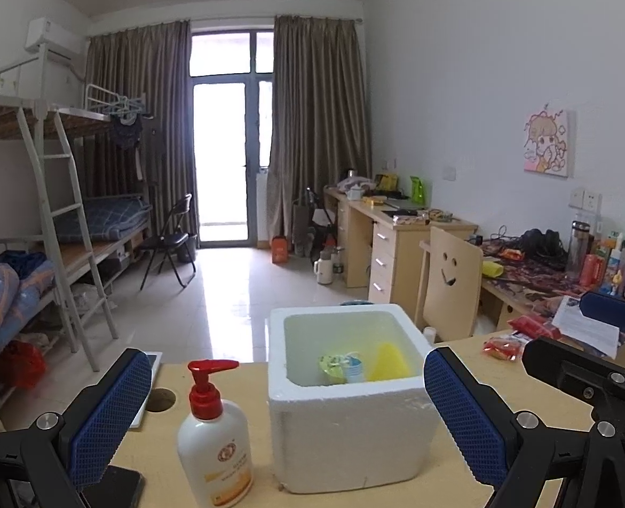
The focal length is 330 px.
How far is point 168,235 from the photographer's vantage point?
277.5 cm

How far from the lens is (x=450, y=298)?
3.767ft

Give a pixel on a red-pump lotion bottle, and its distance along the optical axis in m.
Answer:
(213,448), 0.243 m

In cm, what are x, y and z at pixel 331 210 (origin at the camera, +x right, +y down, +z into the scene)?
(19.9, -44.1, 335.1)

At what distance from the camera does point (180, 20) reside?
286.4 centimetres

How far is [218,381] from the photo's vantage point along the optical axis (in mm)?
503

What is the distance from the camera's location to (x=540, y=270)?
1046 mm

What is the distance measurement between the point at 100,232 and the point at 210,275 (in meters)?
1.109

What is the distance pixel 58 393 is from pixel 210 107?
10.754 ft

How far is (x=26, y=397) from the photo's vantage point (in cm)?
109.3

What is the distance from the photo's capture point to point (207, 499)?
0.839ft

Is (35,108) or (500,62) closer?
(35,108)

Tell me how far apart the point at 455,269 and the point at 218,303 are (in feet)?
5.987

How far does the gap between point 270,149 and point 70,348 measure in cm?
279.7

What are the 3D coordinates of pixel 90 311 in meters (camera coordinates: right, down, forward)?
(-1.260, 0.331, 1.548)

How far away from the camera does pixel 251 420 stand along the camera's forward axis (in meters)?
0.425

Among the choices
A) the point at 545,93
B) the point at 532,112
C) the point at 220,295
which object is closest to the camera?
the point at 545,93
